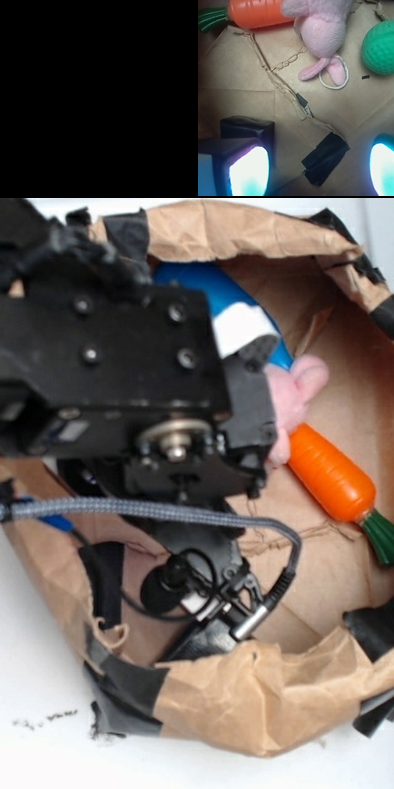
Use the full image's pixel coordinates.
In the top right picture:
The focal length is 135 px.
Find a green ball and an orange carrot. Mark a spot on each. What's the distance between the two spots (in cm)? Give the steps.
Green ball: pixel (389, 47), depth ≈ 8.8 cm
Orange carrot: pixel (254, 15), depth ≈ 10.2 cm
Difference across the image ≈ 10.3 cm
Depth difference = 10.2 − 8.8 = 1.4 cm
Total distance = √(difference across the image² + depth difference²) = √(10.3² + 1.4²) = 10.4 cm
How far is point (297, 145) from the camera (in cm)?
13.7
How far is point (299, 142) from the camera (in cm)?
13.6
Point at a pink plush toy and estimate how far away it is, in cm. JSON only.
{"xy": [320, 29], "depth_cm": 9.0}
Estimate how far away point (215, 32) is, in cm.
12.3
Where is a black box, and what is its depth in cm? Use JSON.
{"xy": [247, 127], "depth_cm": 11.3}
